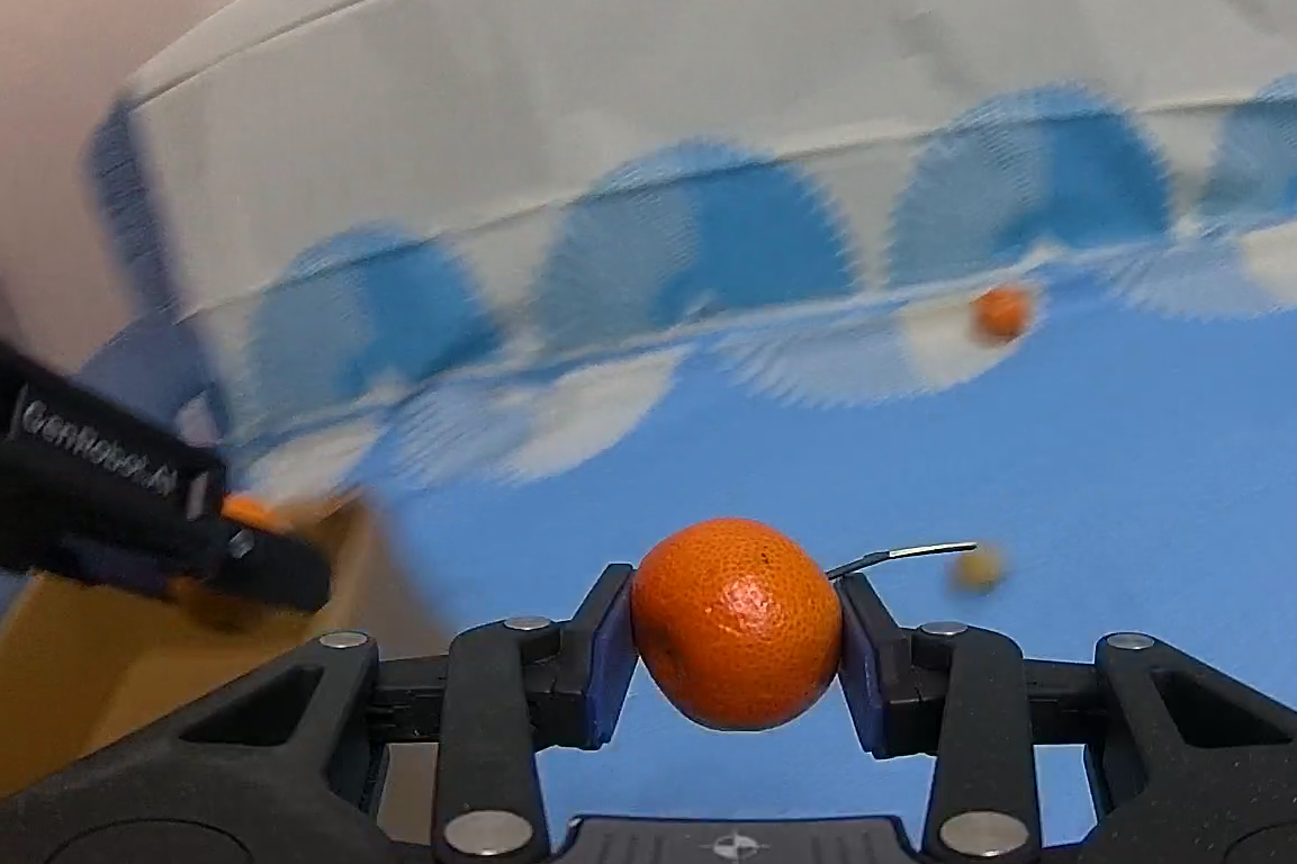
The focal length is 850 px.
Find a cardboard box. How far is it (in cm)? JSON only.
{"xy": [80, 666], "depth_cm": 41.1}
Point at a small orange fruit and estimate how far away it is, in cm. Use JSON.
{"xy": [736, 614], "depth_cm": 11.8}
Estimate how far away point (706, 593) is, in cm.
12.0
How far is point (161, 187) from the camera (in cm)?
65.2
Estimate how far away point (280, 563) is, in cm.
15.5
